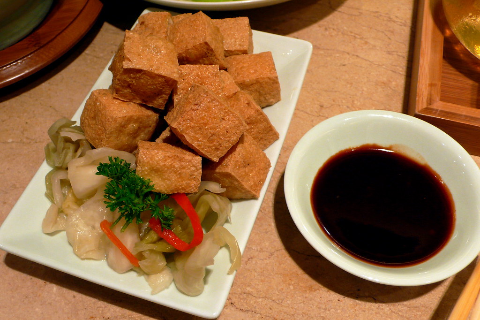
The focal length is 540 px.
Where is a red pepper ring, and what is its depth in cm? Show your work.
Location: (172, 235)
Edge pixels: (177, 249), (184, 194)
Size in pixels = √((184 − 177)² + (249 − 194)²) = 55 px
Actual size ≈ 3.0 cm
Distance = focal length × actual size ÷ size in pixels = 540 × 3.0 ÷ 55 = 29.5 cm
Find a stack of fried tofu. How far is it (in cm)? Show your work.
Location: (188, 103)
Edge pixels: (116, 53), (270, 164)
Size in pixels = √((270 − 116)² + (164 − 53)²) = 190 px
Actual size ≈ 11.0 cm
Distance = focal length × actual size ÷ size in pixels = 540 × 11.0 ÷ 190 = 31.3 cm
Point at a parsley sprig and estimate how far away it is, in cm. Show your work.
Location: (132, 194)
Edge pixels: (99, 164), (170, 228)
Size in pixels = √((170 − 99)² + (228 − 164)²) = 96 px
Actual size ≈ 5.1 cm
Distance = focal length × actual size ÷ size in pixels = 540 × 5.1 ÷ 96 = 28.7 cm
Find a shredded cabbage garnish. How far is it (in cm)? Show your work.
Location: (138, 239)
Edge pixels: (46, 158), (228, 274)
Size in pixels = √((228 − 46)² + (274 − 158)²) = 216 px
Actual size ≈ 12.0 cm
Distance = focal length × actual size ÷ size in pixels = 540 × 12.0 ÷ 216 = 30.0 cm
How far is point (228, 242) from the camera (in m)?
0.29
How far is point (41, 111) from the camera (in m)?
0.39
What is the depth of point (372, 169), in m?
0.32
